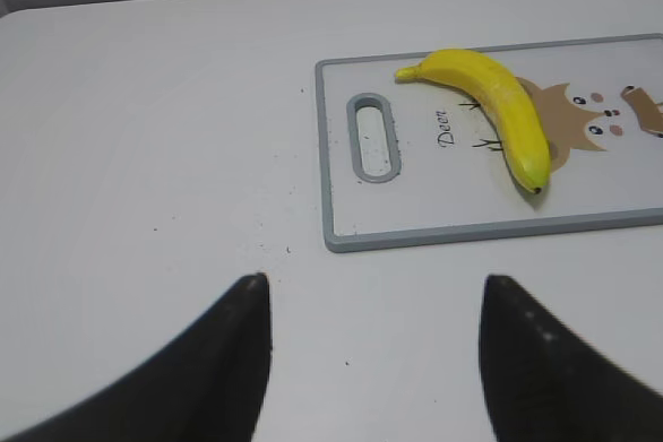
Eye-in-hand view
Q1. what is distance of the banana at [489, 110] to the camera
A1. I'd estimate 47.4 cm.

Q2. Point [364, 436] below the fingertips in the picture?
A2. Yes.

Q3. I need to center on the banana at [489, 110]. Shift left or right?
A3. Easy: right.

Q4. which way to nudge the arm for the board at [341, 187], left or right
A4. Left.

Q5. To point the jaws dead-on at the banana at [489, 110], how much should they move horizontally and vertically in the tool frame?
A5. It's 10.3 cm to the right and 5.0 cm down in the gripper's frame.

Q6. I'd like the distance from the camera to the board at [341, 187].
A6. Around 44.6 cm.

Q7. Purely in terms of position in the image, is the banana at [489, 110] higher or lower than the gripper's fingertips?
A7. The banana at [489, 110] is higher in the image.

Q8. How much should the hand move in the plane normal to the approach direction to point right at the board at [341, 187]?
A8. To line the gripper up with the board at [341, 187] in its own frame, it should move 2.2 cm to the left and 10.0 cm down.

